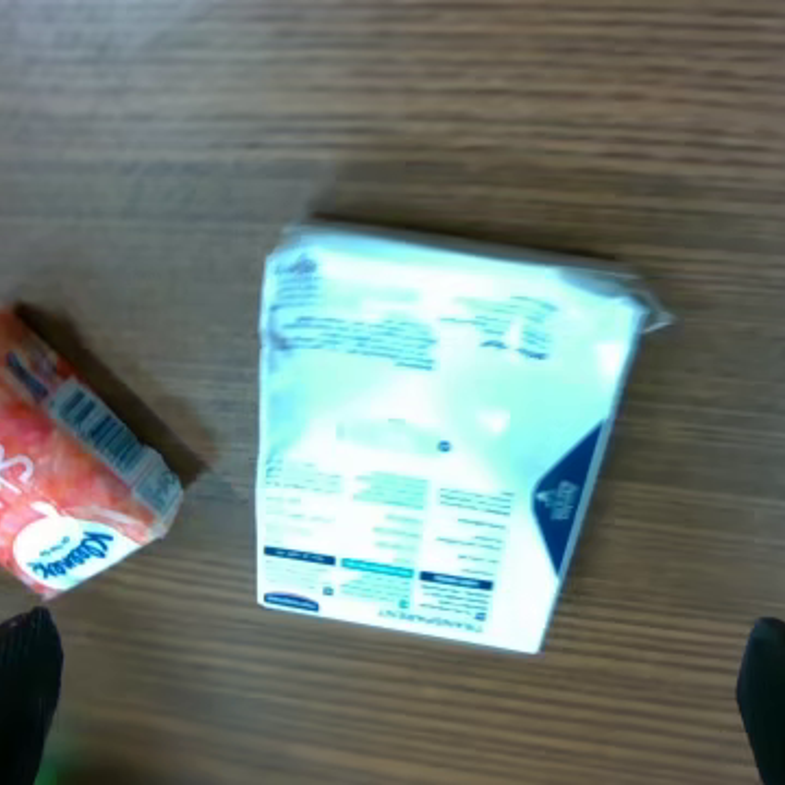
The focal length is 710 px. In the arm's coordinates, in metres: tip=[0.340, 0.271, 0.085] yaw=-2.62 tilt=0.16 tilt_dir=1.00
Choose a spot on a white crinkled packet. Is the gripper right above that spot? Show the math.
White crinkled packet: at (452, 347)
Where the gripper would land: (446, 396)
Gap right in the picture ≈ 0.001 m
Gap up in the picture ≈ 0.012 m
Picture right, in the arm's axes = (cos(yaw), sin(yaw)) = (cos(-2.62), sin(-2.62)) = (-0.867, -0.498)
Picture up, in the arm's axes = (-sin(yaw), cos(yaw)) = (0.498, -0.867)
Move = gap right * picture right + gap up * picture up = 0.001 * (-0.867, -0.498) + 0.012 * (0.498, -0.867) = (0.005, -0.011) m
Target = tip + move = (0.340, 0.271) + (0.005, -0.011) = (0.345, 0.260) m
Length of the move = sqrt(0.005^2 + (-0.011)^2) = 0.012 m
Lined up (within 0.02 m)? 0.012 < 0.02, so yes
